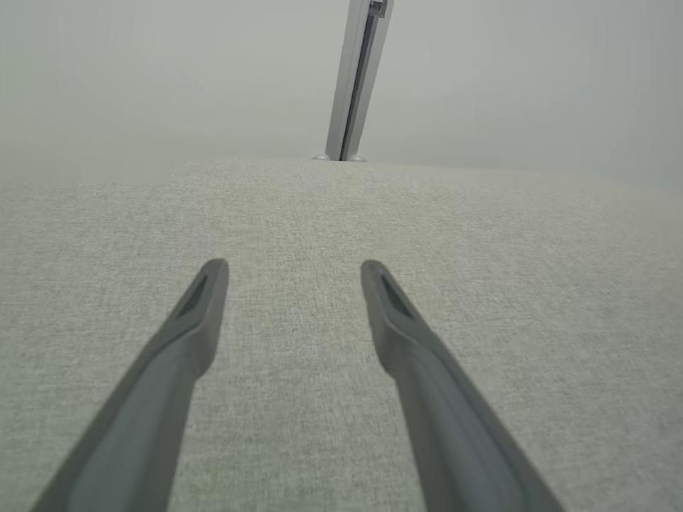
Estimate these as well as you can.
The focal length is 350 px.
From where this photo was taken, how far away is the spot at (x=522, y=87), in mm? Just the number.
656
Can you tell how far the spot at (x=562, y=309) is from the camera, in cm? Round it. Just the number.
22
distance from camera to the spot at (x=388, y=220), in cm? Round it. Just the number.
27
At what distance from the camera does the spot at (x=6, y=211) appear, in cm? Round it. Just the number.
21
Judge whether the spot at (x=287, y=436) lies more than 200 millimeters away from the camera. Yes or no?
No.
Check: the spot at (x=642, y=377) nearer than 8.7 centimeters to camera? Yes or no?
No.
